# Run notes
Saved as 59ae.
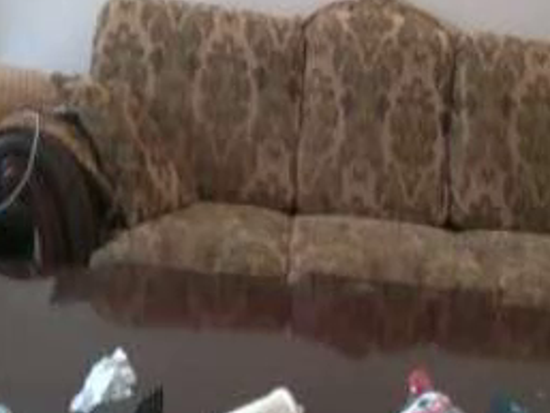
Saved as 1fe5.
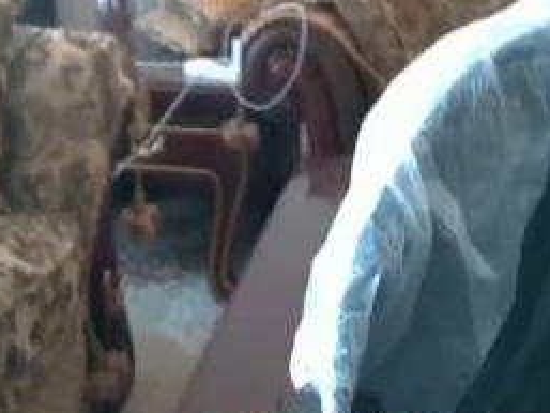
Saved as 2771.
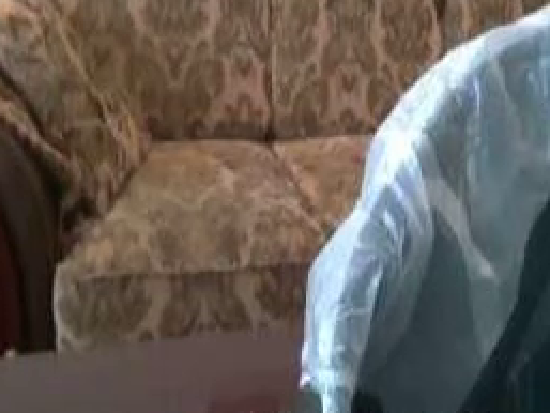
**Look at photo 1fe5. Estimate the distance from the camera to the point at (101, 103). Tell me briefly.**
Looks like 1.35 meters.

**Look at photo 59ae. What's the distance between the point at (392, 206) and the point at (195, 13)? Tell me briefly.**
Close to 0.84 meters.

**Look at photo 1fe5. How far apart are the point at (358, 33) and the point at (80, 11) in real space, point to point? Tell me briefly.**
Around 1.36 meters, point to point.

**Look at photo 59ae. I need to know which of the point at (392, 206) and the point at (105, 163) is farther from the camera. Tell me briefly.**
It's the point at (392, 206).

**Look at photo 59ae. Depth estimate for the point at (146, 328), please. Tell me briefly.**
Around 1.19 meters.

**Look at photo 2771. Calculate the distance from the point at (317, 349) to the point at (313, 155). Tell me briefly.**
Close to 1.56 meters.

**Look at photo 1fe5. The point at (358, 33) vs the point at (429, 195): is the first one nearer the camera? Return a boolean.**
False

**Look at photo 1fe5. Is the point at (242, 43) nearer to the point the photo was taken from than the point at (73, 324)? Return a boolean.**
False

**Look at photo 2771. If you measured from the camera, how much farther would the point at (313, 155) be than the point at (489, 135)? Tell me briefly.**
About 1.52 meters further away.

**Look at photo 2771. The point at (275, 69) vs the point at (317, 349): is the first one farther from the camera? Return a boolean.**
True

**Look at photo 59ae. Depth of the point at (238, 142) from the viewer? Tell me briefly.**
It's 2.37 meters away.

